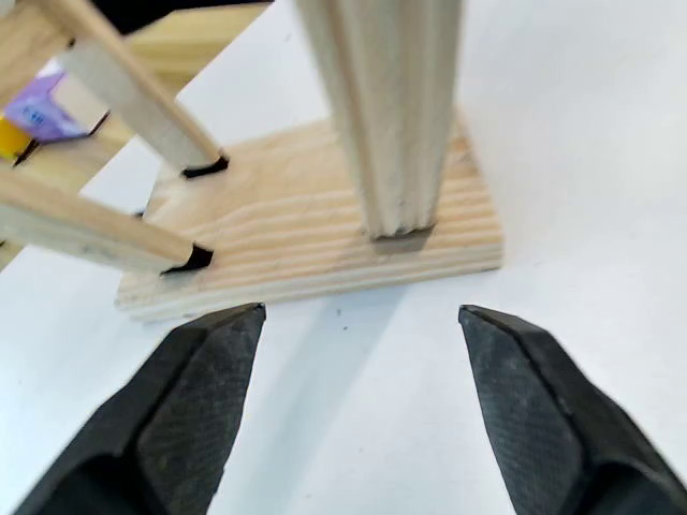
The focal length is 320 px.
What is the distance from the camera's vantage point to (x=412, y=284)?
0.608 ft

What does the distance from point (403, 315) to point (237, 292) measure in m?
0.098

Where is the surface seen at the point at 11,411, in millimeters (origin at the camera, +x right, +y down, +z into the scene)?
(-239, 91, 222)

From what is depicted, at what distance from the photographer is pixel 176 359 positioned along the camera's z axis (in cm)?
6.2

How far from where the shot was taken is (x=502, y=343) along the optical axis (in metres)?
0.074

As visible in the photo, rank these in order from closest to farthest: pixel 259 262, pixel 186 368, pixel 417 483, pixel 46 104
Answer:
1. pixel 186 368
2. pixel 417 483
3. pixel 259 262
4. pixel 46 104

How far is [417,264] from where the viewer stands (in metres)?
0.173

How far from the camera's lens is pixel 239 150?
0.250m

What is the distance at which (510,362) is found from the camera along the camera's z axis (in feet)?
0.230

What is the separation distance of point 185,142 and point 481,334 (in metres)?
0.225

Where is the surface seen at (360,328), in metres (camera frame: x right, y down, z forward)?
(0.004, 0.026, 0.182)

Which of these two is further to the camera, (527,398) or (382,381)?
(382,381)

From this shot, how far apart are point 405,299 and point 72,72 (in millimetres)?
212

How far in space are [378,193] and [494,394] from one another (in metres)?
0.098

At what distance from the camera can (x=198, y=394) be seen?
63 millimetres

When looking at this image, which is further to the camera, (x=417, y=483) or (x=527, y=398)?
(x=417, y=483)

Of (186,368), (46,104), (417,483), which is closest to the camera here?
(186,368)

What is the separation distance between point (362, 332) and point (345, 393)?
3.3 centimetres

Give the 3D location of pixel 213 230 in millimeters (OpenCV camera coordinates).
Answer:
(-93, -34, 215)

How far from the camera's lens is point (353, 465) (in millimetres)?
151

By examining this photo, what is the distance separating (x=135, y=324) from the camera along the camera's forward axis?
0.748ft

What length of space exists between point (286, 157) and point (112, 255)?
127 millimetres

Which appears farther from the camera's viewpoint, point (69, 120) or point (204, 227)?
point (69, 120)
